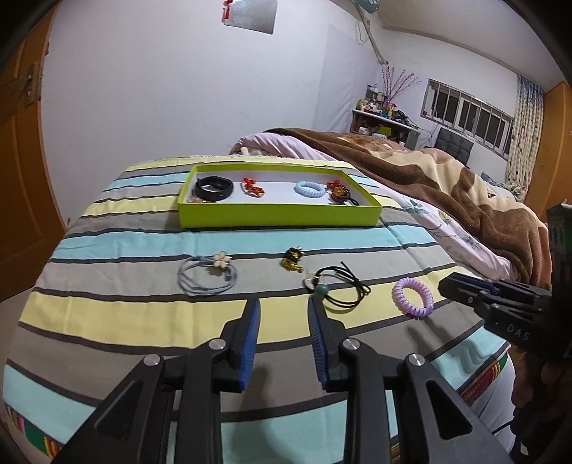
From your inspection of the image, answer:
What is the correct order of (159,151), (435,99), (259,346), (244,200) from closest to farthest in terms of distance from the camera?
(259,346) → (244,200) → (159,151) → (435,99)

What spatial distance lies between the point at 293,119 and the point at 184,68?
1.000 m

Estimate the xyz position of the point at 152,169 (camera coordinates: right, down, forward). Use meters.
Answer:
(-0.284, -0.166, 0.400)

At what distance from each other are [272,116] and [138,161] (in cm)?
102.0

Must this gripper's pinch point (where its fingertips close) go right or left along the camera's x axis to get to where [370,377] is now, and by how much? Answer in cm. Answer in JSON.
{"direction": "right", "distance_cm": 2.9}

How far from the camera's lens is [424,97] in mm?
1715

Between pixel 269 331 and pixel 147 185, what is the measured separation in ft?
1.135

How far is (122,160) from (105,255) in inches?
44.03

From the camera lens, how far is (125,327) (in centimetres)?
13.8

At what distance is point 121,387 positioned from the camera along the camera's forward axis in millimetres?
46

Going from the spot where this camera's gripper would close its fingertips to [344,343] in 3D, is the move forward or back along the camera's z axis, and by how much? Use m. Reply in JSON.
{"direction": "back", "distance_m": 0.054}

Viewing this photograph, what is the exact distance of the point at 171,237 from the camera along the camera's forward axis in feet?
0.769

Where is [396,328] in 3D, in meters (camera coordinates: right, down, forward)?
(0.106, 0.077, 0.174)

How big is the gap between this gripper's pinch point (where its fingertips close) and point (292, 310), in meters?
0.056

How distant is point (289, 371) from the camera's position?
137 mm

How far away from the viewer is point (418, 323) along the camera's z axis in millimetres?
179

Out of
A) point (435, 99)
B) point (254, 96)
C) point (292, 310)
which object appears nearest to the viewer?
point (292, 310)

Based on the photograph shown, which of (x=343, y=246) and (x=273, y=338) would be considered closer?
(x=273, y=338)

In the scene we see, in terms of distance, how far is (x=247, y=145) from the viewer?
0.756 meters

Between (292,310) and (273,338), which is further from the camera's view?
(292,310)

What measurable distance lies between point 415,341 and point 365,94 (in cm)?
281.3

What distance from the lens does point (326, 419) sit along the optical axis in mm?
108

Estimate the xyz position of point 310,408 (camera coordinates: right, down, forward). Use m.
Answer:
(0.018, 0.107, 0.114)

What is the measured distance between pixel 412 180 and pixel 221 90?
1199 millimetres

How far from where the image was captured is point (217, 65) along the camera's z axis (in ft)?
3.141

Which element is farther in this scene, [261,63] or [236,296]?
[261,63]

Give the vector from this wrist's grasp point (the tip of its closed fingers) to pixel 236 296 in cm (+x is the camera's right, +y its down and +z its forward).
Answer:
(-4.0, 1.0, 5.5)
